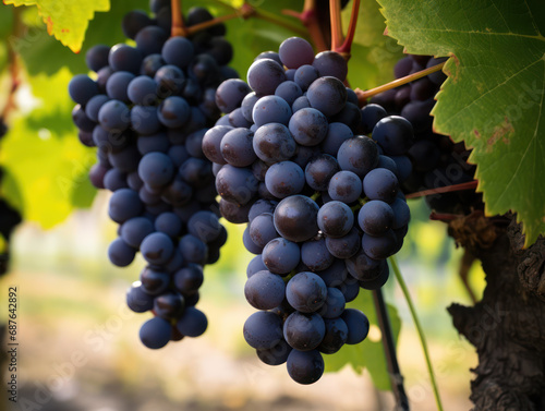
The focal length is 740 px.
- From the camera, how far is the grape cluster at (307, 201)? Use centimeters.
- 26.1 centimeters.
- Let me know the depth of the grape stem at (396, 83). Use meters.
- 0.293 meters.
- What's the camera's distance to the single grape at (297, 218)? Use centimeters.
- 25.5 centimeters.
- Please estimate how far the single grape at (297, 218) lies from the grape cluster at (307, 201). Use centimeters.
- 0.9 centimeters.
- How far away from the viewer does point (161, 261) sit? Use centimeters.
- 33.6 centimeters.
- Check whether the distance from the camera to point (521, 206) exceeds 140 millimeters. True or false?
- True.
